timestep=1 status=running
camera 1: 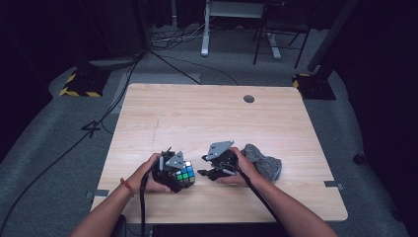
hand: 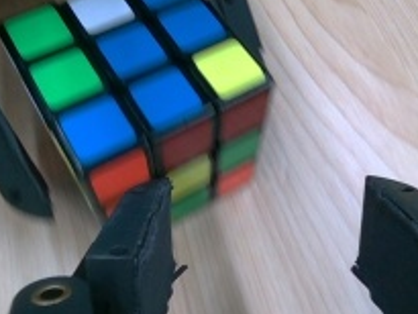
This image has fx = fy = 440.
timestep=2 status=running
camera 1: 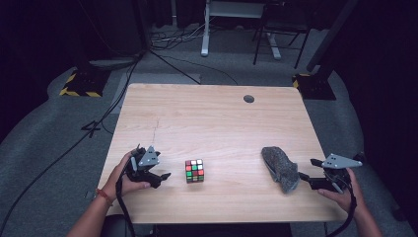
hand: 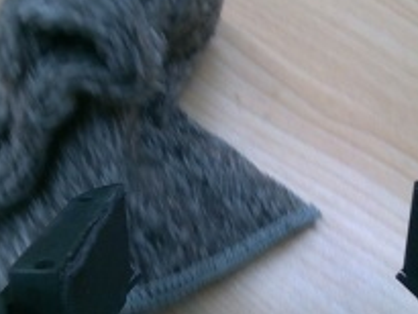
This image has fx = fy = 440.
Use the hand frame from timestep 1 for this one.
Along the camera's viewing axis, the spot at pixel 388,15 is 211 mm out.
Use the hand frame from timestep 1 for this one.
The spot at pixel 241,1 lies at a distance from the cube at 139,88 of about 53 mm.
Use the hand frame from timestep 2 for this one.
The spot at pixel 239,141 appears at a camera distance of 187 mm.
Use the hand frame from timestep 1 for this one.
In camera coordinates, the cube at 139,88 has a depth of 94 mm.
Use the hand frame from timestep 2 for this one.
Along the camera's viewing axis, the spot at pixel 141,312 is 140 mm out.
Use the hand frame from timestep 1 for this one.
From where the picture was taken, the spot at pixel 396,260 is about 80 mm away.
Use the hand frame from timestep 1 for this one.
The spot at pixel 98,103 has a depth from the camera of 92 mm.
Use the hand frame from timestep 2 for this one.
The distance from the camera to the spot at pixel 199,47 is 203 mm.
